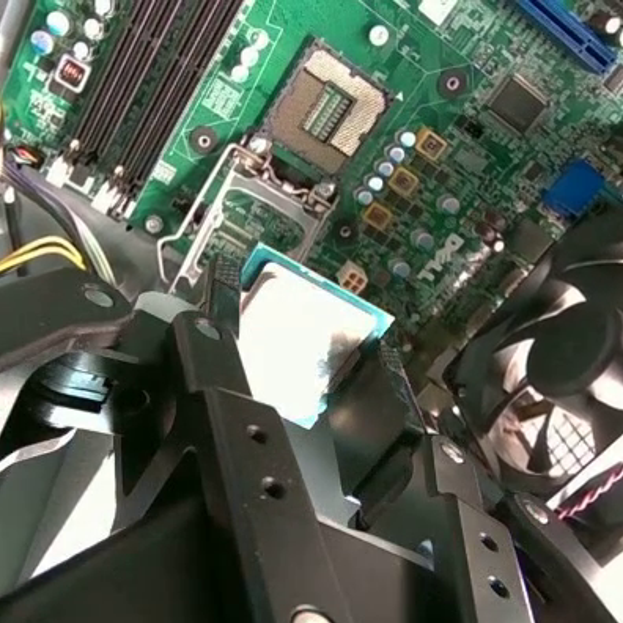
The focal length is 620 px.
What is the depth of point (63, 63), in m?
0.241
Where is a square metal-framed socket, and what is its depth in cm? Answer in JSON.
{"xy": [326, 106], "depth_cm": 25.6}
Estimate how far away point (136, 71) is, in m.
0.245
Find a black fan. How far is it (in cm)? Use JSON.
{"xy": [601, 368], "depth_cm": 19.5}
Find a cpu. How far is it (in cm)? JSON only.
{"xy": [293, 326], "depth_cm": 14.6}
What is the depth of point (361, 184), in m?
0.273
